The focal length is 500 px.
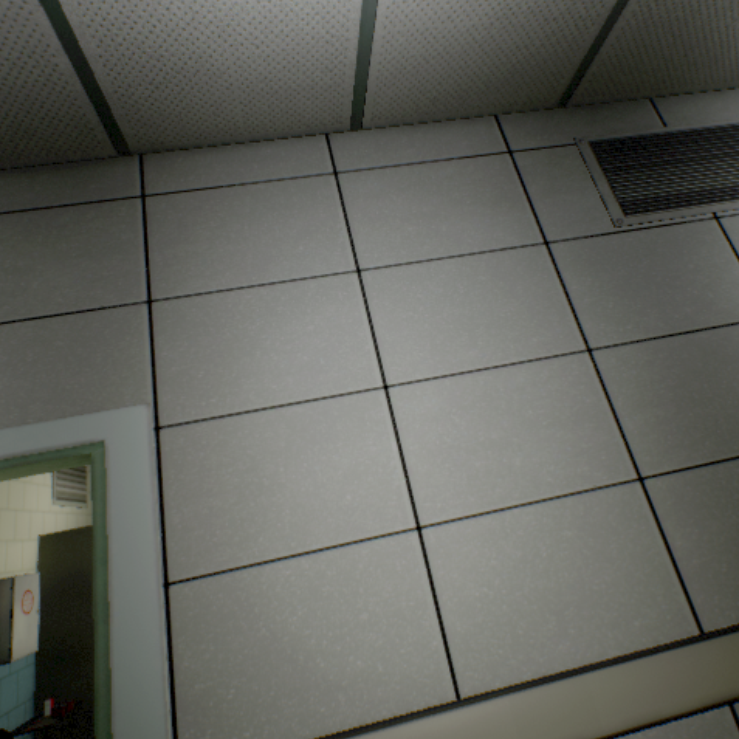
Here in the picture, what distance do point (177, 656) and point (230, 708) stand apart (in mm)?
211

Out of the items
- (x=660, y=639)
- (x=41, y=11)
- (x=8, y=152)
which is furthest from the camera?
(x=8, y=152)

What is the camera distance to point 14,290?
5.84 ft

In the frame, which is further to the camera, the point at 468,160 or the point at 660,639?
the point at 468,160

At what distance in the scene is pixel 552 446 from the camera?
72.5 inches

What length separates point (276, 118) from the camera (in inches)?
77.9

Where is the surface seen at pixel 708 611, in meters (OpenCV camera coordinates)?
(1.09, 0.77, 1.74)

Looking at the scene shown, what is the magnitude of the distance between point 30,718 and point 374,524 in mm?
4472

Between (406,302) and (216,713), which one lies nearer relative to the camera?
(216,713)

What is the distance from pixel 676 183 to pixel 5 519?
209 inches

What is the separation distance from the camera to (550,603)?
1.69 meters

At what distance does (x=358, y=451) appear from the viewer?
1757 mm

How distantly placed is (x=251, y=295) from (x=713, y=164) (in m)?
2.21

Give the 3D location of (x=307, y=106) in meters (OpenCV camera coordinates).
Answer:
(-0.26, -1.10, 1.95)

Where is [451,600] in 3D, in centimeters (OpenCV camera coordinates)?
(25, 72, 166)

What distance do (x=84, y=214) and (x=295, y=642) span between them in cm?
175

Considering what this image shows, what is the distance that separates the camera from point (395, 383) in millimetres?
1844

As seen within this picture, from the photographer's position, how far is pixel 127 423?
5.45 feet

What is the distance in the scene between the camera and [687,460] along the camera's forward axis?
6.18 ft

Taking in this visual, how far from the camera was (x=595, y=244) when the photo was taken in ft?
6.97

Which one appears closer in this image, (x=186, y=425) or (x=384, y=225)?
(x=186, y=425)

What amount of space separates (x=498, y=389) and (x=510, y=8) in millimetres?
1406

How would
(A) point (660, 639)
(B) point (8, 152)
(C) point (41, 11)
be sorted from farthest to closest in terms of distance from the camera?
1. (B) point (8, 152)
2. (A) point (660, 639)
3. (C) point (41, 11)
